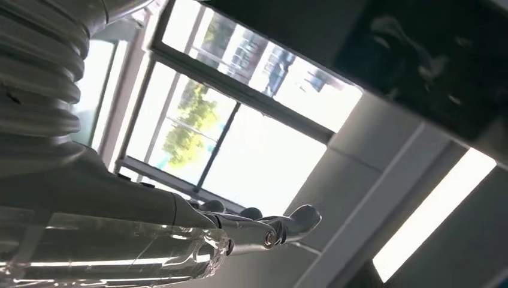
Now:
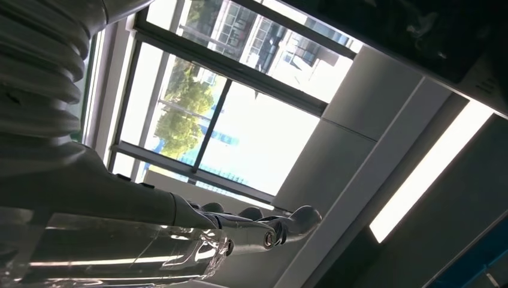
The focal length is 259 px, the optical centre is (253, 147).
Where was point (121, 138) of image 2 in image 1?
[127, 153]
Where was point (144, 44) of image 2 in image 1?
[158, 63]
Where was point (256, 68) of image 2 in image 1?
[265, 91]
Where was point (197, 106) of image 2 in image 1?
[204, 123]
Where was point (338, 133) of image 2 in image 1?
[345, 162]
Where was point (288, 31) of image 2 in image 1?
[298, 57]
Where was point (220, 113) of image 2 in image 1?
[227, 133]
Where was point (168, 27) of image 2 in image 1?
[183, 49]
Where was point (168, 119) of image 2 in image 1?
[175, 134]
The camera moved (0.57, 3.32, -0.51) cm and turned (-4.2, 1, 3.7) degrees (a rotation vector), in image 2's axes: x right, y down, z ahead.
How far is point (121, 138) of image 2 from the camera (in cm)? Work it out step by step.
Match in image 1: (127, 153)
Lens distortion: small
Corrected for the turn = (127, 153) rotated by (4.2, -1, -3.7) degrees = (121, 142)
Disparity in y = 142 − 138 = 4 px, too small to triangulate
Estimated depth ≈ 281.2 cm
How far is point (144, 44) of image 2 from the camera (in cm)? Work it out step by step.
Match in image 1: (158, 63)
Lens distortion: small
Corrected for the turn = (158, 63) rotated by (4.2, -1, -3.7) degrees = (144, 48)
Disparity in y = 48 − 44 = 4 px, too small to triangulate
Estimated depth ≈ 247.0 cm
